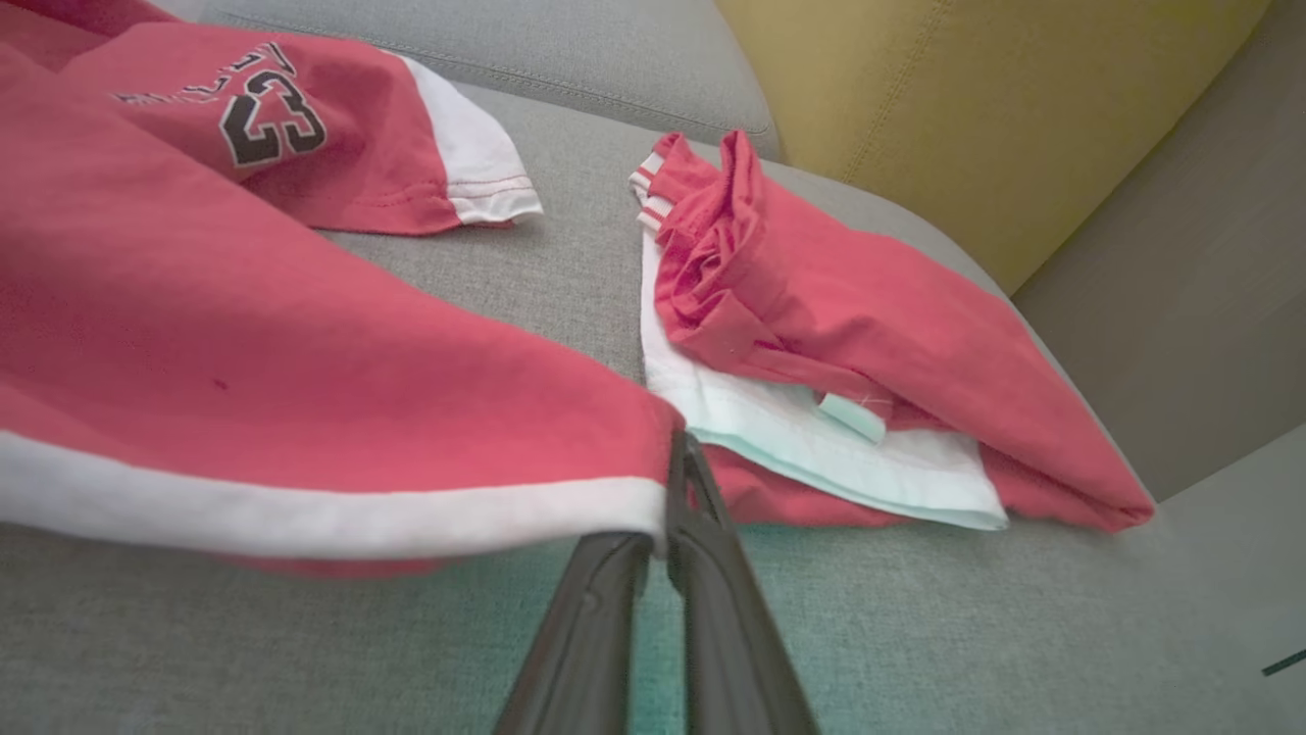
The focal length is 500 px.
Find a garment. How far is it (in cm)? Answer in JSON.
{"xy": [804, 302], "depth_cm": 15.6}
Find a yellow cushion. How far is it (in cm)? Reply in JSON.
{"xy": [982, 108], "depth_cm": 42.7}
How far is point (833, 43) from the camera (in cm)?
48.9
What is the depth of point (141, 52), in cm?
16.7
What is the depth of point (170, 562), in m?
0.10
